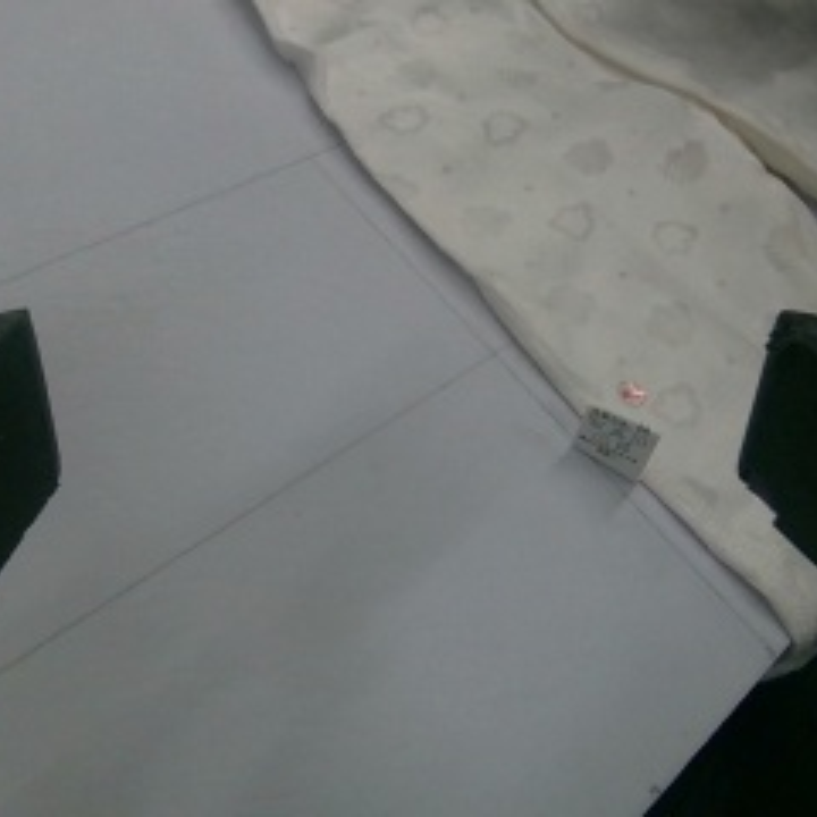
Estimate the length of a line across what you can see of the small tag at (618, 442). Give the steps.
Actual size: about 1.9 cm
Edges: (580, 423), (647, 457)
Apparent size = sqrt((647 - 580)^2 + (457 - 423)^2) = 75 px
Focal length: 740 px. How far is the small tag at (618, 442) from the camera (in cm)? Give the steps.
Distance = focal length * actual size / apparent size = 740 * 1.9 / 75 = 18.7 cm
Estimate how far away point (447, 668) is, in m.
0.169
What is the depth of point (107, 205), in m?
0.221
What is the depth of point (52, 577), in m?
0.165
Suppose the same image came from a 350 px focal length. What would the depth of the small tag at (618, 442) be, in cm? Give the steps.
Distance = focal length * actual size / apparent size = 350 * 1.9 / 75 = 8.9 cm
